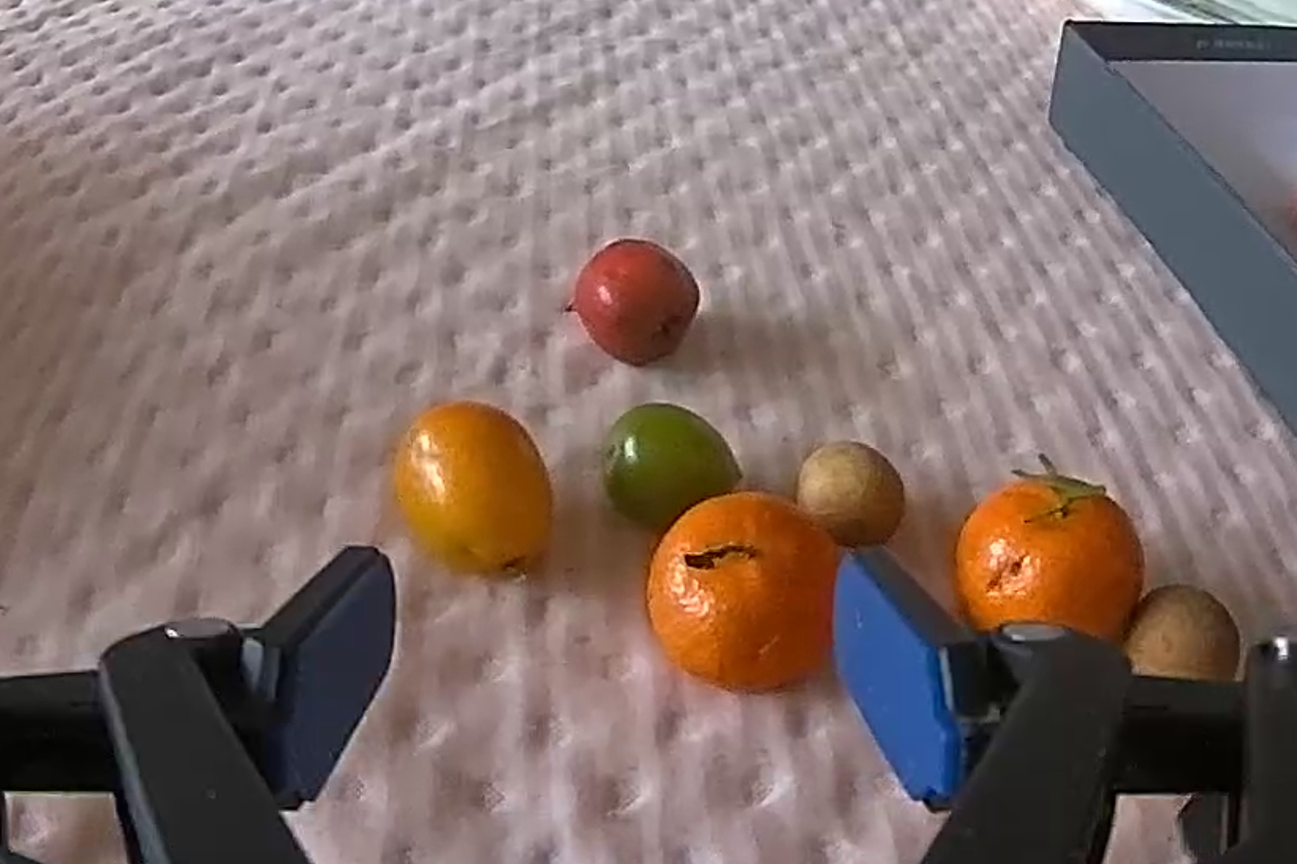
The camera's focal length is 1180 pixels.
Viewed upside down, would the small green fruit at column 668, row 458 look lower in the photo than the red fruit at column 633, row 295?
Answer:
no
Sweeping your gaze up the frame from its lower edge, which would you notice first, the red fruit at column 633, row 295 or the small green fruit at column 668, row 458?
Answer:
the small green fruit
